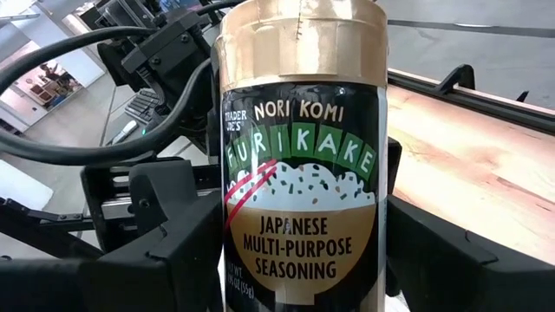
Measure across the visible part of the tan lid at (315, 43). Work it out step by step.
Real size ≈ 5.3 cm
Edge pixels: (217, 46), (387, 41)
Size in pixels = √((387 − 217)² + (46 − 41)²) = 170 px
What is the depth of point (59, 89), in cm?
476.9
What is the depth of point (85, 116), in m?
4.16
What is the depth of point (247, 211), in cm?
8.1
